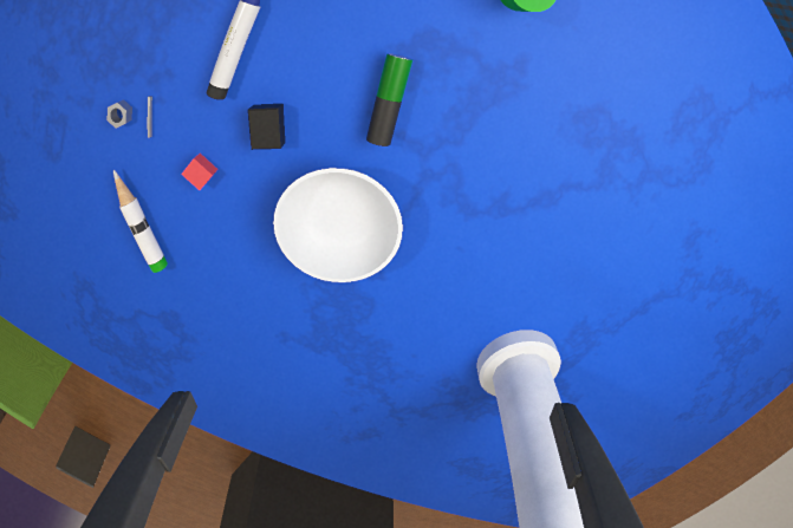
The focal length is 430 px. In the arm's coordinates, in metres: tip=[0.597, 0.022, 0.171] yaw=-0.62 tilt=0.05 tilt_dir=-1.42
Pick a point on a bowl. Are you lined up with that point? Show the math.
Bowl: pixel (338, 225)
Spot straight below the gripper: (382, 143)
Gap right in the picture ≈ -0.037 m
Gap up in the picture ≈ -0.067 m
Picture right, in the arm's axes = (cos(yaw), sin(yaw)) = (cos(-0.62), sin(-0.62)) = (0.814, -0.581)
Picture up, in the arm's axes = (-sin(yaw), cos(yaw)) = (0.581, 0.814)
Move = gap right × picture right + gap up × picture up = -0.037 × (0.814, -0.581) + (-0.067) × (0.581, 0.814) = (-0.069, -0.033) m
Target = tip + move = (0.597, 0.022) + (-0.069, -0.033) = (0.528, -0.011) m
Length of the move = √((-0.069)² + (-0.033)²) = 0.076 m
Lined up (within 0.02 m)? 0.076 ≥ 0.02, so no
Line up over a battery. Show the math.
Battery: pixel (389, 99)
Spot straight below the gripper: (382, 143)
Gap right in the picture ≈ 0.005 m
Gap up in the picture ≈ 0.037 m
Picture right, in the arm's axes = (cos(yaw), sin(yaw)) = (cos(-0.62), sin(-0.62)) = (0.814, -0.581)
Picture up, in the arm's axes = (-sin(yaw), cos(yaw)) = (0.581, 0.814)
Move = gap right × picture right + gap up × picture up = 0.005 × (0.814, -0.581) + 0.037 × (0.581, 0.814) = (0.026, 0.027) m
Target = tip + move = (0.597, 0.022) + (0.026, 0.027) = (0.623, 0.049) m
Length of the move = √(0.026² + 0.027²) = 0.037 m
Lined up before the move (within 0.02 m)? 0.037 ≥ 0.02, so no
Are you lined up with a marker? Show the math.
Marker: pixel (232, 49)
Spot straight below the gripper: (382, 143)
Gap right in the picture ≈ -0.103 m
Gap up in the picture ≈ 0.080 m
Picture right, in the arm's axes = (cos(yaw), sin(yaw)) = (cos(-0.62), sin(-0.62)) = (0.814, -0.581)
Picture up, in the arm's axes = (-sin(yaw), cos(yaw)) = (0.581, 0.814)
Move = gap right × picture right + gap up × picture up = -0.103 × (0.814, -0.581) + 0.080 × (0.581, 0.814) = (-0.037, 0.125) m
Target = tip + move = (0.597, 0.022) + (-0.037, 0.125) = (0.560, 0.147) m
Length of the move = √((-0.037)² + 0.125²) = 0.130 m
Lined up (within 0.02 m)? 0.130 ≥ 0.02, so no
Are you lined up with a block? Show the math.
Block: pixel (266, 126)
Spot straight below the gripper: (382, 143)
Gap right in the picture ≈ -0.083 m
Gap up in the picture ≈ 0.021 m
Picture right, in the arm's axes = (cos(yaw), sin(yaw)) = (cos(-0.62), sin(-0.62)) = (0.814, -0.581)
Picture up, in the arm's axes = (-sin(yaw), cos(yaw)) = (0.581, 0.814)
Move = gap right × picture right + gap up × picture up = -0.083 × (0.814, -0.581) + 0.021 × (0.581, 0.814) = (-0.055, 0.065) m
Target = tip + move = (0.597, 0.022) + (-0.055, 0.065) = (0.542, 0.087) m
Length of the move = √((-0.055)² + 0.065²) = 0.085 m
Lined up (within 0.02 m)? 0.085 ≥ 0.02, so no
